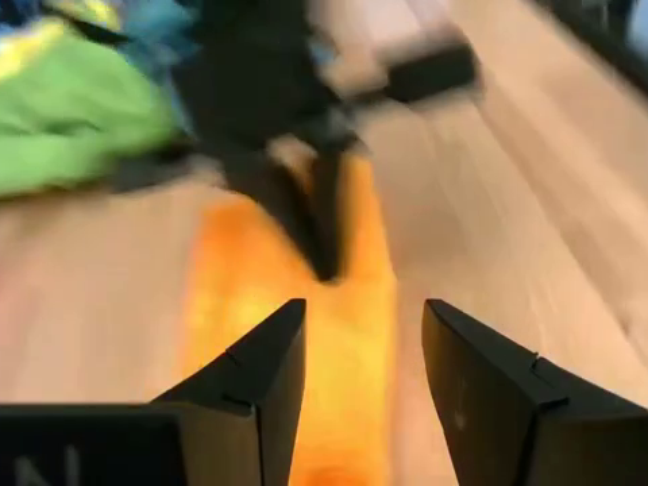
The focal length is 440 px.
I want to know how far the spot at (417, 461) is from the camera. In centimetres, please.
18.4 cm
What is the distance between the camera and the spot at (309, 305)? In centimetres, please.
24.4 cm
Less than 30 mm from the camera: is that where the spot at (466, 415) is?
no
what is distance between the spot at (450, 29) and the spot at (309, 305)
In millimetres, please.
293 mm
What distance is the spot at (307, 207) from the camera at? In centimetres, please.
23.6 cm
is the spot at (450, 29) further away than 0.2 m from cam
yes
